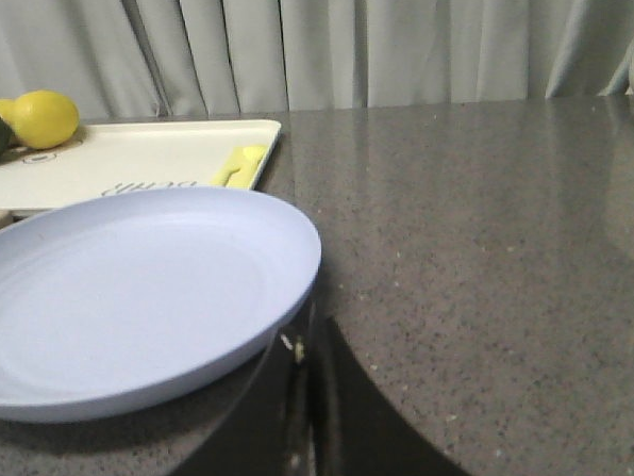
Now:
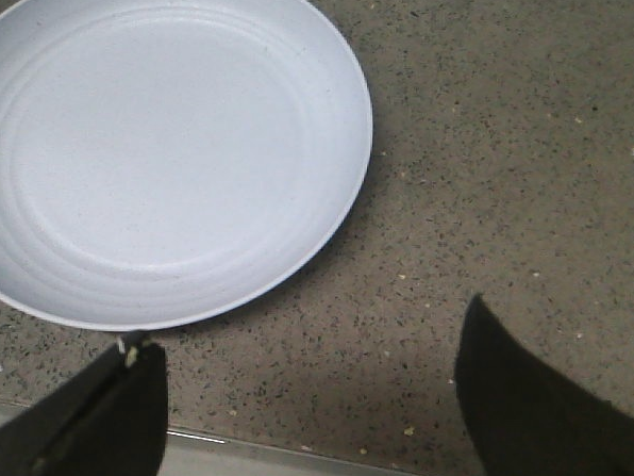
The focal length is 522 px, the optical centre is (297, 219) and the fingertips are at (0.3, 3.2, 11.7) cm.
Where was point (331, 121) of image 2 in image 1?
[289, 264]
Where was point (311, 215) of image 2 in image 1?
[274, 320]
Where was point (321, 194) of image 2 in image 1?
[283, 306]
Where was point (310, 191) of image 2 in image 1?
[273, 309]
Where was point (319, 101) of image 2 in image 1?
[279, 255]
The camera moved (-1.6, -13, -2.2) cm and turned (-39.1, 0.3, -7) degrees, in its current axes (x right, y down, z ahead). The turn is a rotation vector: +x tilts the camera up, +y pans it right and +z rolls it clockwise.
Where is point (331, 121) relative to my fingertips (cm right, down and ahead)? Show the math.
Match in image 1: (289, 264)
Lens distortion: small
Corrected for the turn = (289, 264) rotated by (39.1, -0.3, 7) degrees = (303, -136)
Disparity in y = -136 - 121 = -257 px
Pixels from centre = -136 - 219 = -355 px
Depth = (focal length * move down - pixels from centre * move ahead) / disparity = (522 * (-13) - (-355) * (-2.2)) / (-257) = (-6786 - 781) / (-257) = -7567 / (-257) = 29.4 cm
Right of the camera = (x - centre x) * depth / focal length = (331 - 297) * 29.4 / 522 = 1.9 cm
Down from the camera = (y - centre y) * depth / focal length = (121 - 219) * 29.4 / 522 = -5.5 cm
From the fingertips = (right, down, depth) - fingertips = (1.9, -5.5, 29.4) - (0.3, 3.2, 11.7) = (1.6, -8.7, 17.7) cm
Between the fingers? no
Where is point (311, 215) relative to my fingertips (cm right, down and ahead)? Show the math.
Match in image 1: (274, 320)
Lens distortion: small
Corrected for the turn = (274, 320) rotated by (39.1, -0.3, 7) degrees = (279, -64)
Disparity in y = -64 - 215 = -279 px
Pixels from centre = -64 - 219 = -283 px
Depth = (focal length * move down - pixels from centre * move ahead) / disparity = (522 * (-13) - (-283) * (-2.2)) / (-279) = (-6786 - 622.6) / (-279) = -7408.6 / (-279) = 26.6 cm
Right of the camera = (x - centre x) * depth / focal length = (311 - 297) * 26.6 / 522 = 0.7 cm
Down from the camera = (y - centre y) * depth / focal length = (215 - 219) * 26.6 / 522 = -0.2 cm
From the fingertips = (right, down, depth) - fingertips = (0.7, -0.2, 26.6) - (0.3, 3.2, 11.7) = (0.4, -3.4, 14.9) cm
Between the fingers? no
